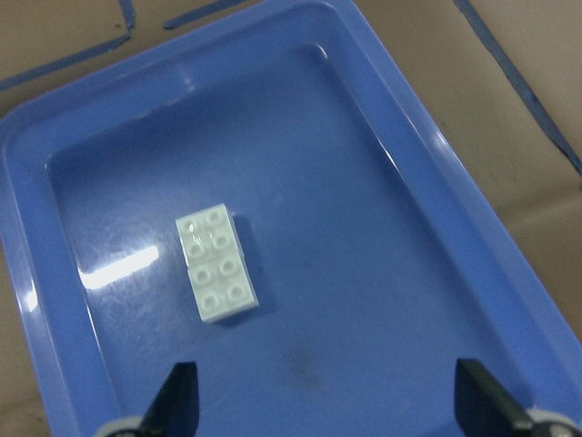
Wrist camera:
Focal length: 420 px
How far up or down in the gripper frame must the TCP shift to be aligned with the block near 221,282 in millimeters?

11 millimetres up.

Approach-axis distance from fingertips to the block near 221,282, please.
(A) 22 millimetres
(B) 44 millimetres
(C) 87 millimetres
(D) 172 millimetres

(C) 87 millimetres

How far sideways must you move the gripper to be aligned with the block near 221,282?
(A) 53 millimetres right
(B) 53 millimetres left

(B) 53 millimetres left

